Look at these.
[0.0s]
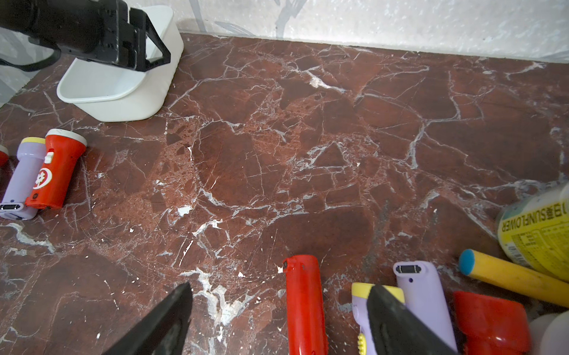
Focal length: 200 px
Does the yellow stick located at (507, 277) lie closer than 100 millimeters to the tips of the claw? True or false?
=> false
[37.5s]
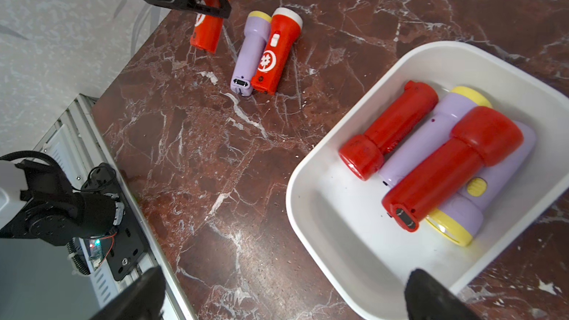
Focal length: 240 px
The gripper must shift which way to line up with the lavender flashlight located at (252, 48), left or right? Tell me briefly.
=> I'm going with left.
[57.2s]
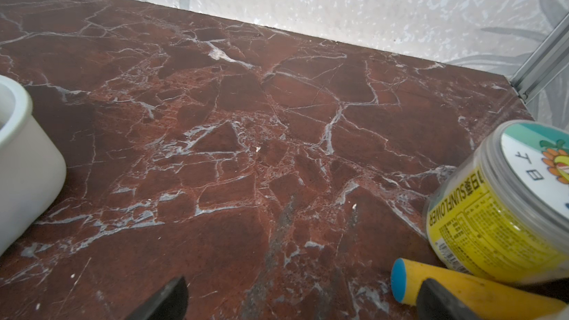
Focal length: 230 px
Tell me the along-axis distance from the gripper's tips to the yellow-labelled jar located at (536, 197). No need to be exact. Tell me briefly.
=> About 37 millimeters along the axis.
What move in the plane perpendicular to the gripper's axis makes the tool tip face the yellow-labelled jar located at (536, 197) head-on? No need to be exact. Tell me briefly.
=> Just 121 millimeters to the right and 16 millimeters up.
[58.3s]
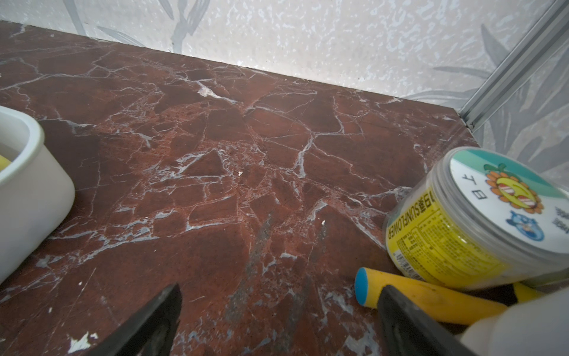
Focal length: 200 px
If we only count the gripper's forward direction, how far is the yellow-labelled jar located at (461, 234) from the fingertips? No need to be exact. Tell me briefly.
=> Roughly 38 millimeters ahead of the tips.
